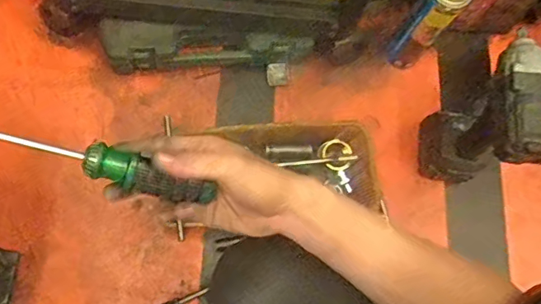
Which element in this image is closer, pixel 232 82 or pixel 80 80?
pixel 80 80

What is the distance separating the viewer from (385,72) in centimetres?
91.7

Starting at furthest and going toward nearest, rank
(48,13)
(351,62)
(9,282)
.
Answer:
(351,62)
(48,13)
(9,282)

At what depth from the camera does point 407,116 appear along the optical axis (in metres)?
0.933

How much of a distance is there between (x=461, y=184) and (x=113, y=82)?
61.4cm

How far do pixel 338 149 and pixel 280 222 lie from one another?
41.7 cm

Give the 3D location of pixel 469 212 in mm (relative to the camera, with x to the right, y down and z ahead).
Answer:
(332, 103, 871)

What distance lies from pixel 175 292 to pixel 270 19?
1.518ft

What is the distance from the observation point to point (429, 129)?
868 mm

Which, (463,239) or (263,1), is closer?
(263,1)

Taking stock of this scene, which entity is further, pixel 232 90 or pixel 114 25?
pixel 232 90

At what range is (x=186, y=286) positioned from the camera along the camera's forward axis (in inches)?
29.74

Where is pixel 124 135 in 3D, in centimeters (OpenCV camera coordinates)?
(-25.0, -2.9, 81.1)

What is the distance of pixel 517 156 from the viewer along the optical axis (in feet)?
2.136

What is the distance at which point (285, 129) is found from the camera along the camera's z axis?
0.787 m

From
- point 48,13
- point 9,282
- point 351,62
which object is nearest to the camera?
point 9,282

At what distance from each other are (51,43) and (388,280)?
2.363ft

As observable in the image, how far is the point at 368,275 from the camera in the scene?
42.9 cm

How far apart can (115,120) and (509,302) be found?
632 mm

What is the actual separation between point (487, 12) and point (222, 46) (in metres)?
0.484

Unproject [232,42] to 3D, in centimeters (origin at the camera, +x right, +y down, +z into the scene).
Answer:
(-6.9, -19.3, 85.5)

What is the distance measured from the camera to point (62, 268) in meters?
0.731

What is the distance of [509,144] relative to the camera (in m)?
0.644
